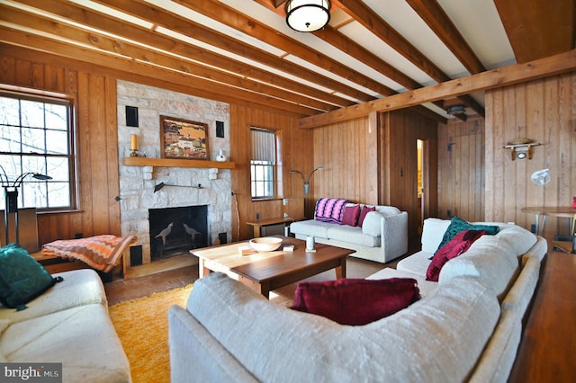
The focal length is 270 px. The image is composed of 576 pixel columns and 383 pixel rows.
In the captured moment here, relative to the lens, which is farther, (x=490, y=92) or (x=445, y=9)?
(x=490, y=92)

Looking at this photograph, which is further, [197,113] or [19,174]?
[197,113]

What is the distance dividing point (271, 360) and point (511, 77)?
4.06m

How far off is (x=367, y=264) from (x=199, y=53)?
3.36m

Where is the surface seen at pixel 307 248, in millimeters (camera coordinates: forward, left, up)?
(2711, -197, -581)

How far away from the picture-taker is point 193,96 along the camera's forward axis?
4.13 metres

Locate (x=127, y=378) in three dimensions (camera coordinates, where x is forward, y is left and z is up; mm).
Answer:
(1063, 640, -748)

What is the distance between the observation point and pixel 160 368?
1650mm

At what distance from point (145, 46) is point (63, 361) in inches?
115

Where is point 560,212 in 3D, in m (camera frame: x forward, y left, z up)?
(2.63, -2.69, -0.21)

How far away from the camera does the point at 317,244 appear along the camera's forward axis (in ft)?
9.64

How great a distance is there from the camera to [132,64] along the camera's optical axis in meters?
3.29

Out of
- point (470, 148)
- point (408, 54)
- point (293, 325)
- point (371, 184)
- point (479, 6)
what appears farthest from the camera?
point (470, 148)

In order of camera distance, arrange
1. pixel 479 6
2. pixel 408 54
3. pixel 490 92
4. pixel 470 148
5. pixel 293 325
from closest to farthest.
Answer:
pixel 293 325
pixel 479 6
pixel 408 54
pixel 490 92
pixel 470 148

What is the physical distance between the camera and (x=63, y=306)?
1.59 m

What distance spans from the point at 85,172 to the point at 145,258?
1.35m

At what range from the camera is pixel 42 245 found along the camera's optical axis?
2895 millimetres

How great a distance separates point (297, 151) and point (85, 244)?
3.88 m

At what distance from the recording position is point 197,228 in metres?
4.39

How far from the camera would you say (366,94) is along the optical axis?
445 centimetres

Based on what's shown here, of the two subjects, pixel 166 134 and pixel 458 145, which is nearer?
pixel 166 134

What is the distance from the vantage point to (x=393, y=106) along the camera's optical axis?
4.24 metres

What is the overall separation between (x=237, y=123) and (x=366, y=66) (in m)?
2.30
